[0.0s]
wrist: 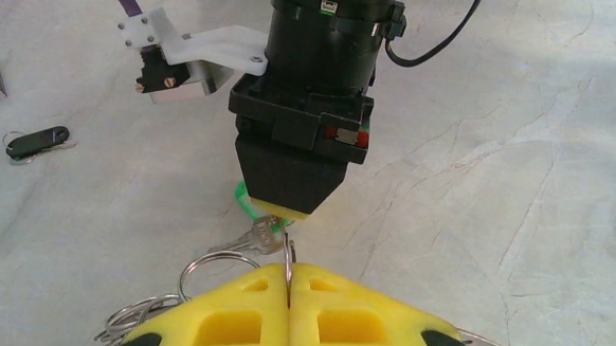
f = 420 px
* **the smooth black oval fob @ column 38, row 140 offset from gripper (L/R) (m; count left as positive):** 0.20
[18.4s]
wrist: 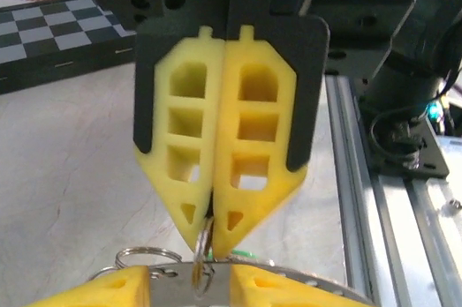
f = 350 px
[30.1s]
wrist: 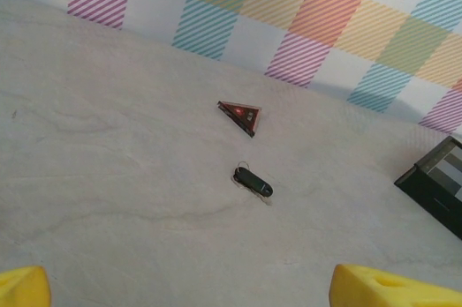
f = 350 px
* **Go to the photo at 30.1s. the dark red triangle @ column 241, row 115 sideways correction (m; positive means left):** -0.08
